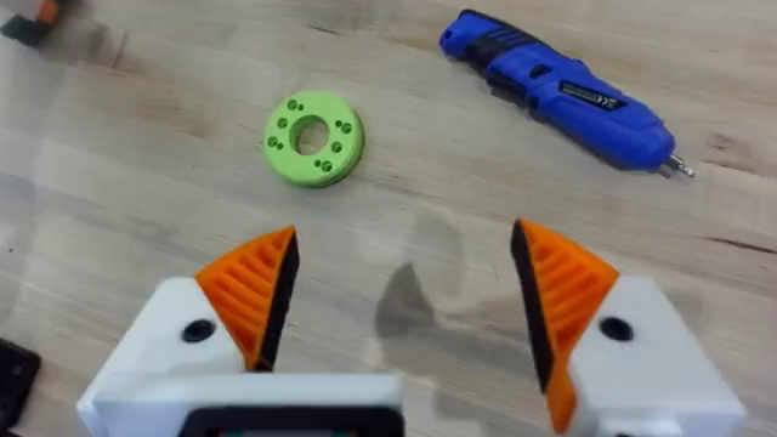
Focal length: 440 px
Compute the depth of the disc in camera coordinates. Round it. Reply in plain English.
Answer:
By my estimate, the disc is 42 centimeters from the camera.
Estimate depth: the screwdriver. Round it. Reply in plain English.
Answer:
The range from the camera to the screwdriver is 35 centimeters.
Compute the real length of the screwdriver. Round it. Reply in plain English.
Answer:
Lengthwise, the screwdriver comes in at around 24 centimeters.
